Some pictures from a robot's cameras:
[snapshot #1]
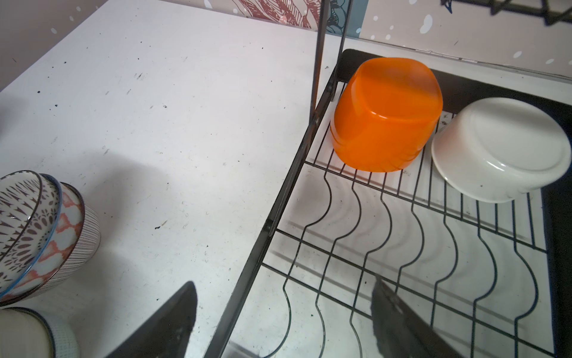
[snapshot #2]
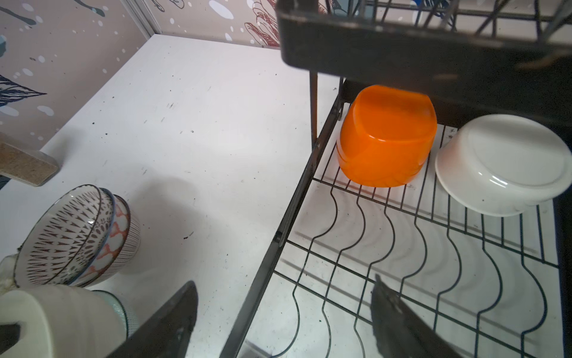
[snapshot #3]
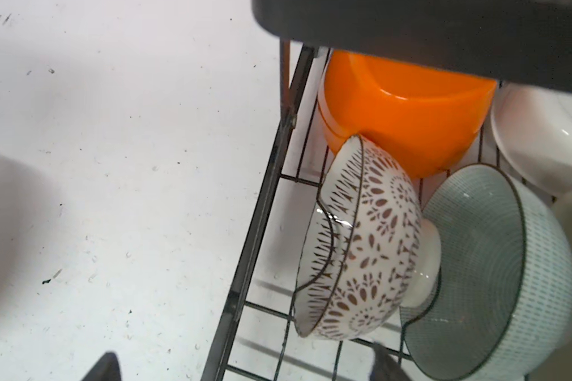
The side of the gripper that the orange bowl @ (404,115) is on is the right.
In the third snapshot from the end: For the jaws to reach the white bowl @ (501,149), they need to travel 8.6 inches to the right, 0.8 inches up and 5.0 inches forward.
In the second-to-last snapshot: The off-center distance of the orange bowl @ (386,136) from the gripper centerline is 4.4 inches to the right.
